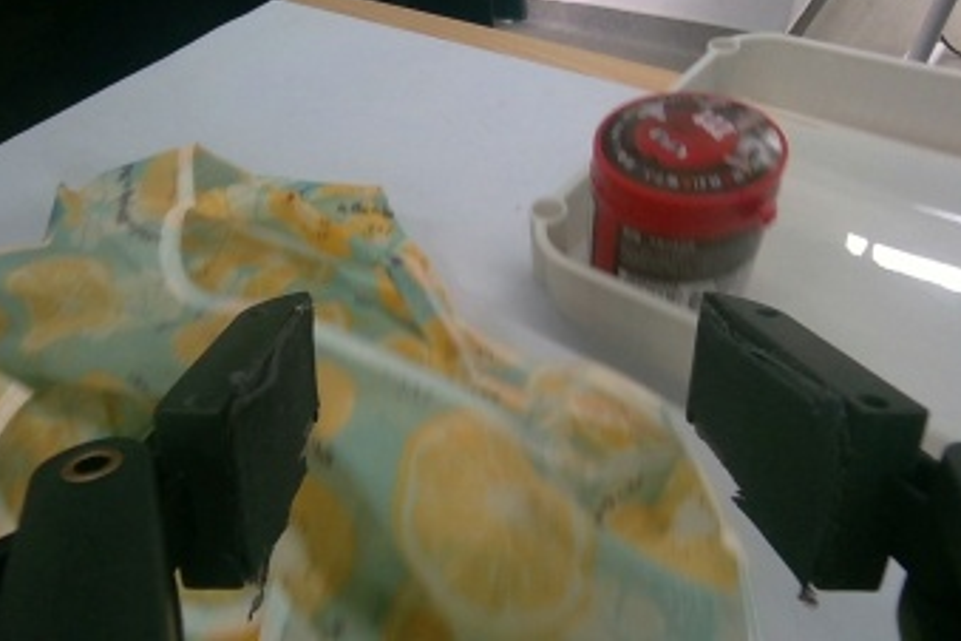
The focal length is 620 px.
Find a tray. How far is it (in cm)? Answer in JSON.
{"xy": [905, 262], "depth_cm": 26.1}
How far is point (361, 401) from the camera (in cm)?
20.2
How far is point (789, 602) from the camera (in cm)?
18.4
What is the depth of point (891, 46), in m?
1.50
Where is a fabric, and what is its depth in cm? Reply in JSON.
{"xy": [406, 560], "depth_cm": 17.3}
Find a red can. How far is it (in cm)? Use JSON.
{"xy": [690, 157], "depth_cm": 20.3}
